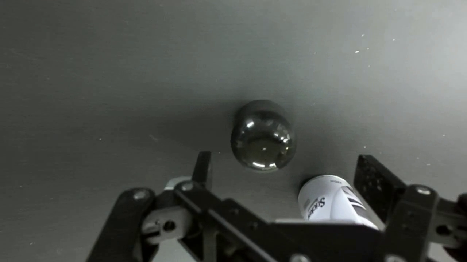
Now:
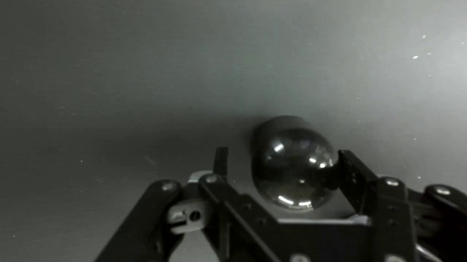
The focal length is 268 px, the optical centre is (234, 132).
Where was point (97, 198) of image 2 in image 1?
[114, 169]
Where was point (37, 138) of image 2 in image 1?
[65, 122]
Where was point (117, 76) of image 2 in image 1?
[125, 71]
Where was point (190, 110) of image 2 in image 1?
[184, 96]
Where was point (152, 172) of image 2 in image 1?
[156, 146]
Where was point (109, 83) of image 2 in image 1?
[119, 76]
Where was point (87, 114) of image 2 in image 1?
[103, 102]
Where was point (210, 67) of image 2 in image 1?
[198, 62]
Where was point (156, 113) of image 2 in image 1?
[157, 99]
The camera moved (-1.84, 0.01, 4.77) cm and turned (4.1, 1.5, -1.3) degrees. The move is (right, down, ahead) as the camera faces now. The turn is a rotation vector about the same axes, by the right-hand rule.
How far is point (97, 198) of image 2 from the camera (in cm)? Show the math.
Same point in image 1: (114, 169)
Lens distortion: small
Without the rotation = (114, 169) rotated by (-4.1, -1.5, 1.3) degrees = (103, 186)
Shift in y = 186 - 198 = -12 px
Pixels from centre = 186 - 132 = 54 px
Depth = (focal length × move down - pixels from centre × move ahead) / shift = (268 × 0.01 - 54 × 4.77) / (-12) = (2.68 - 257.58) / (-12) = -254.9 / (-12) = 21.2 cm
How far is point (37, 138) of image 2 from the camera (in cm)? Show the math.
Same point in image 1: (65, 122)
Lens distortion: small
Without the rotation = (65, 122) rotated by (-4.1, -1.5, 1.3) degrees = (55, 137)
Shift in x = 55 - 37 = 18 px
Pixels from centre = 55 - 234 = -179 px
Depth = (focal length × move right - pixels from centre × move ahead) / shift = (268 × (-1.84) - (-179) × 4.77) / 18 = (-493.12 - (-853.83)) / 18 = 360.71 / 18 = 20.0 cm
